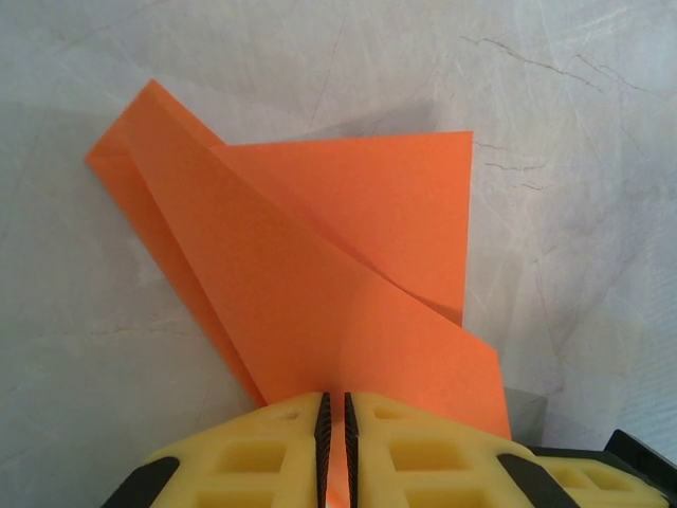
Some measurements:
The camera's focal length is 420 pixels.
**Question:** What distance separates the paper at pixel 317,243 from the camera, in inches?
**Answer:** 3.3in.

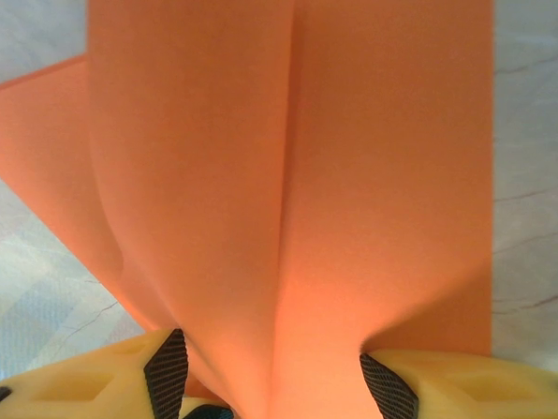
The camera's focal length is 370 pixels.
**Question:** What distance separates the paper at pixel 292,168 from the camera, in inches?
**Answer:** 2.0in.

